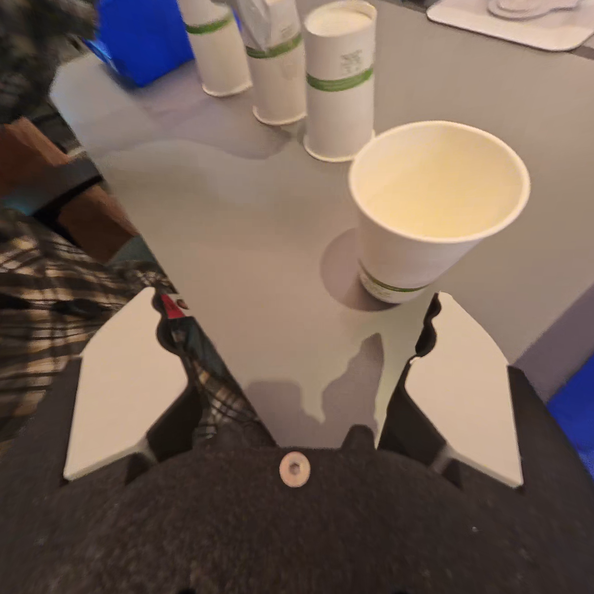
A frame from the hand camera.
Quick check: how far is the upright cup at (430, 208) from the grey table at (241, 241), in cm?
~18.5 cm.
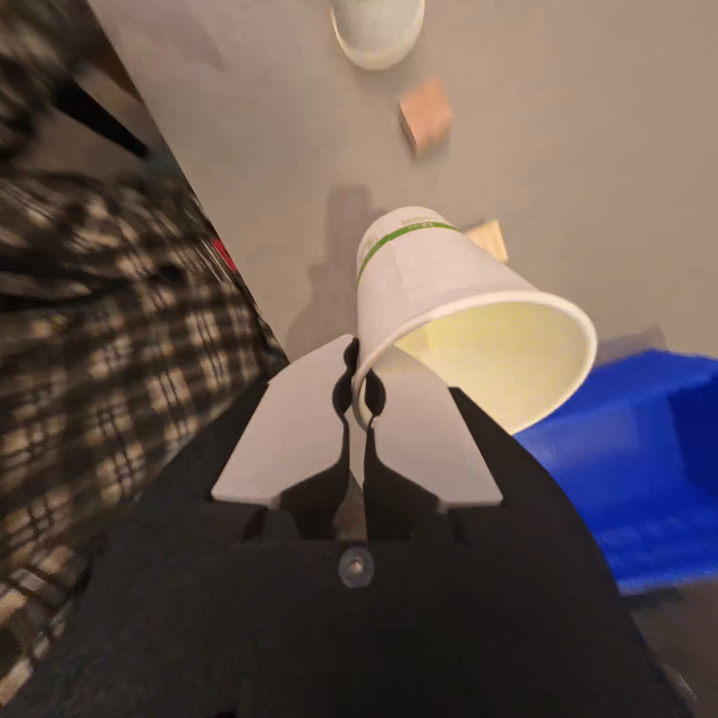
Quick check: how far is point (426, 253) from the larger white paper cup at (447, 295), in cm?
~3.4 cm.
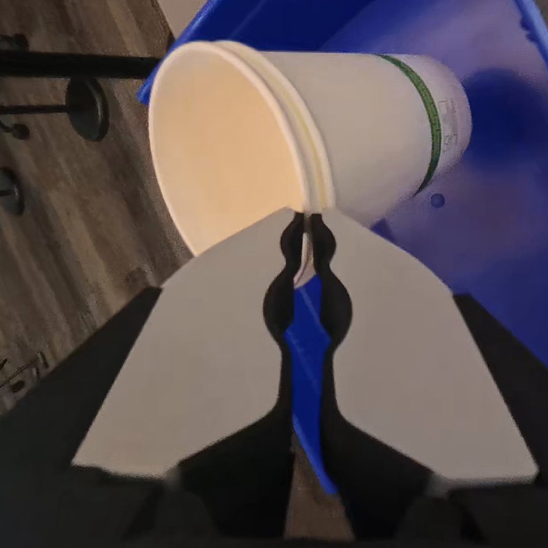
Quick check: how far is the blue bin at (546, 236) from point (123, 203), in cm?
~179.4 cm.
